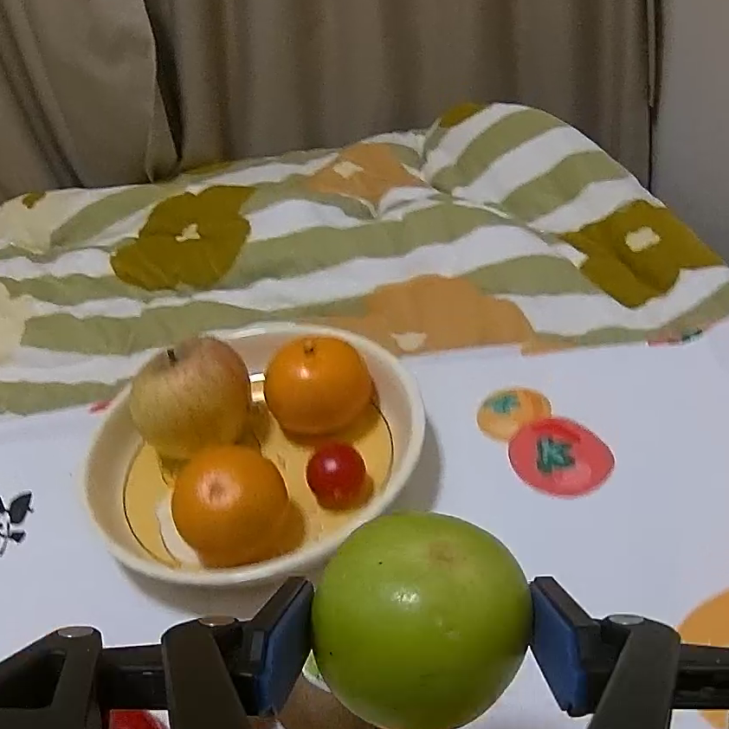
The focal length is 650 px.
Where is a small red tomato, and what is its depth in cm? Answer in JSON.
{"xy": [336, 473], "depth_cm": 32.7}
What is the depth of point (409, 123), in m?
1.30
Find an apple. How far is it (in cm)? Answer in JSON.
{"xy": [422, 606], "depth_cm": 11.6}
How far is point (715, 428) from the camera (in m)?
0.37
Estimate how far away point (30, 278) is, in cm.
93.9
